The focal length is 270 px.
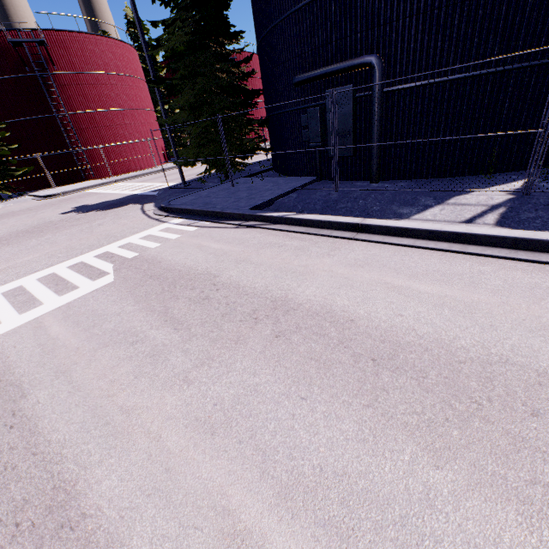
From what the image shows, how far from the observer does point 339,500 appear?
211cm

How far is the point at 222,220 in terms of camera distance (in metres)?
9.02

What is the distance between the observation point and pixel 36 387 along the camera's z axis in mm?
3627

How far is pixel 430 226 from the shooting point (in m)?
5.74

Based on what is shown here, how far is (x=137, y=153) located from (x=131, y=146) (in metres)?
0.88

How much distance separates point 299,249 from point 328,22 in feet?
28.5

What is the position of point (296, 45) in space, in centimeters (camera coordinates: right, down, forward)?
(85, -889, 1067)

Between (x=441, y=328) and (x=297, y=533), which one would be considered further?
(x=441, y=328)

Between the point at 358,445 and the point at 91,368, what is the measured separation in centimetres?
356

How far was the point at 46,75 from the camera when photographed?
2430 cm

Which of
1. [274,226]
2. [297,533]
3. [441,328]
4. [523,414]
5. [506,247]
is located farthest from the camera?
[274,226]

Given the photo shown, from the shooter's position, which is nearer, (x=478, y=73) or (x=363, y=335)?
(x=363, y=335)

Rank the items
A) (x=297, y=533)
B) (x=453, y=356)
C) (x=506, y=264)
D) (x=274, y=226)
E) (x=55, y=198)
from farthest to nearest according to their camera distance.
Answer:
1. (x=55, y=198)
2. (x=274, y=226)
3. (x=506, y=264)
4. (x=453, y=356)
5. (x=297, y=533)

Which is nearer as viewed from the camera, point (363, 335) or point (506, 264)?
point (363, 335)

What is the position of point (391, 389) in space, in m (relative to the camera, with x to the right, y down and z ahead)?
(1.23, 1.20, 2.88)

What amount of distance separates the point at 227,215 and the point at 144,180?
58.3 feet

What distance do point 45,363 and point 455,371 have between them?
5420 mm

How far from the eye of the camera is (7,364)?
412 centimetres

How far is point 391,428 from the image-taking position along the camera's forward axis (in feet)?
8.30

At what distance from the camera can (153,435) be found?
9.18ft

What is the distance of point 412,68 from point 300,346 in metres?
9.81

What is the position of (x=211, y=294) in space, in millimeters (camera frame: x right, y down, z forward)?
(-1171, 374, 5098)

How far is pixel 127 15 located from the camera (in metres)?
32.3
